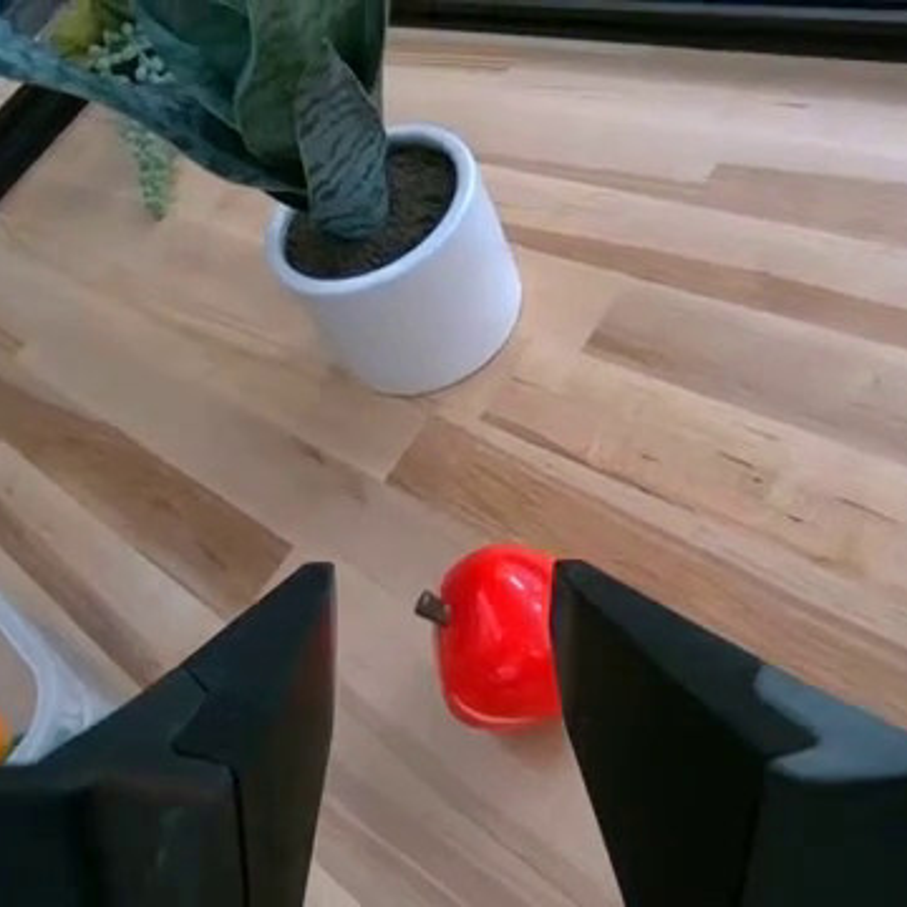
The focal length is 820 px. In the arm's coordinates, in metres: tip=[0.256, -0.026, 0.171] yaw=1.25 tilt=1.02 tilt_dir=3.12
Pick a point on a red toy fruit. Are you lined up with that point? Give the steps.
Red toy fruit: pixel (487, 608)
Where the gripper would land if lowered vertically: (673, 822)
Offset right in the picture: about -0.037 m
Offset up in the picture: about 0.056 m
Picture right, in the arm's axes = (cos(yaw), sin(yaw)) = (cos(1.25), sin(1.25)) = (0.315, 0.949)
Picture up, in the arm's axes = (-sin(yaw), cos(yaw)) = (-0.949, 0.315)
Move = offset right * picture right + offset up * picture up = -0.037 * (0.315, 0.949) + 0.056 * (-0.949, 0.315) = (-0.065, -0.017) m
Goal = tip + move = (0.256, -0.026) + (-0.065, -0.017) = (0.191, -0.043) m
Distance to move = sqrt((-0.065)^2 + (-0.017)^2) = 0.067 m
Lined up (within 0.02 m)? 0.067 >= 0.02, so no
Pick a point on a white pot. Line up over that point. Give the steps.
White pot: pixel (414, 318)
Where the gripper would land if lowered vertically: (673, 822)
Offset right in the picture: about -0.057 m
Offset up in the picture: about 0.185 m
Picture right, in the arm's axes = (cos(yaw), sin(yaw)) = (cos(1.25), sin(1.25)) = (0.315, 0.949)
Picture up, in the arm's axes = (-sin(yaw), cos(yaw)) = (-0.949, 0.315)
Move = offset right * picture right + offset up * picture up = -0.057 * (0.315, 0.949) + 0.185 * (-0.949, 0.315) = (-0.194, 0.004) m
Goal = tip + move = (0.256, -0.026) + (-0.194, 0.004) = (0.062, -0.022) m
Distance to move = sqrt((-0.194)^2 + 0.004^2) = 0.194 m
Lined up before moving (within 0.02 m)? 0.194 >= 0.02, so no
